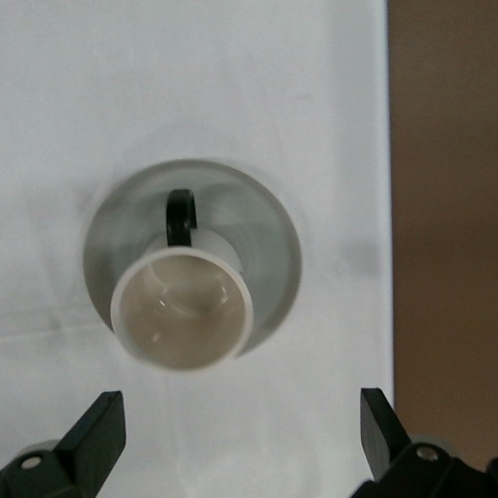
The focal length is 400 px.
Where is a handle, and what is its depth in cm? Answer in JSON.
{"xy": [180, 213], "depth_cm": 28.4}
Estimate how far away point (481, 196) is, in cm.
35.4
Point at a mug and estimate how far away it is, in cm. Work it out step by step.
Location: (182, 305)
Edges: (151, 363), (224, 239)
Span in pixels = √((224 − 151)² + (363 − 239)²) = 144 px
Physical span ≈ 11.3 cm
Distance from the camera = focal length × physical span / span in pixels = 400 × 11.3 / 144 = 31.4 cm
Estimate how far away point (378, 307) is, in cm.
37.5
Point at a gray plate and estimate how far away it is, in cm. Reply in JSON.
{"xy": [236, 206], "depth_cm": 33.3}
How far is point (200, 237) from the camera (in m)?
0.327
